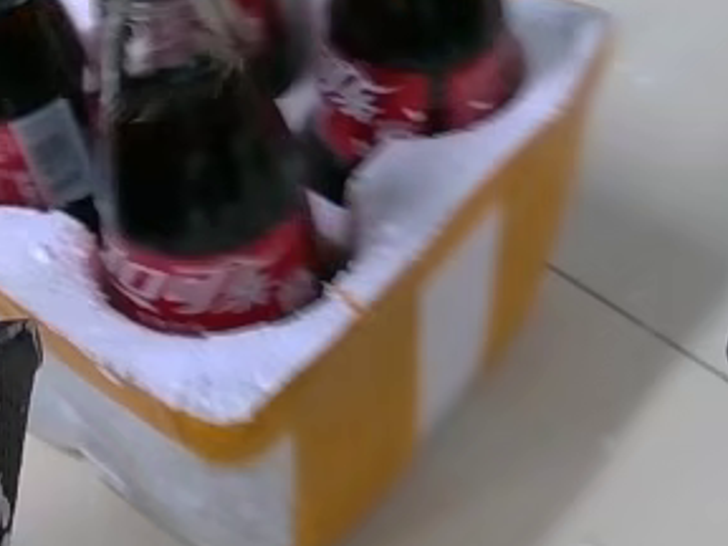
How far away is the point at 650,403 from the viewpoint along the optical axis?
0.332 m

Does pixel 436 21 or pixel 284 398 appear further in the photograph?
pixel 436 21

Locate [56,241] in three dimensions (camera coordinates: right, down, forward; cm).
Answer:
(-7.5, -0.8, 23.9)

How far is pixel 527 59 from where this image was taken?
10.89 inches

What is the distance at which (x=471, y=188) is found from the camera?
24.4cm

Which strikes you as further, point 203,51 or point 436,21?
point 436,21

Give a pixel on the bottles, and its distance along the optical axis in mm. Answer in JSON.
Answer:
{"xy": [188, 175], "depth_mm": 203}

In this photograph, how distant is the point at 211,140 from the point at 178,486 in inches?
3.41

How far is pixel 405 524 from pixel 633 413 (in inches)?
3.31

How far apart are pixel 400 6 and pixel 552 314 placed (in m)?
0.140

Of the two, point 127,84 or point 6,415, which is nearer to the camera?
point 6,415

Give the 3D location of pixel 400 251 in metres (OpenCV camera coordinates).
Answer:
(0.008, -0.005, 0.231)

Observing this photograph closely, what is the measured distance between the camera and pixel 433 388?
11.19 inches

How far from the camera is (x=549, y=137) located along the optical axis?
0.894ft

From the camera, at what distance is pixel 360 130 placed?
26.7 cm

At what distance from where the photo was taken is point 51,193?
0.261 m

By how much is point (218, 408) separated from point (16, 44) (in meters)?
0.109

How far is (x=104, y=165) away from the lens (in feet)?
0.685
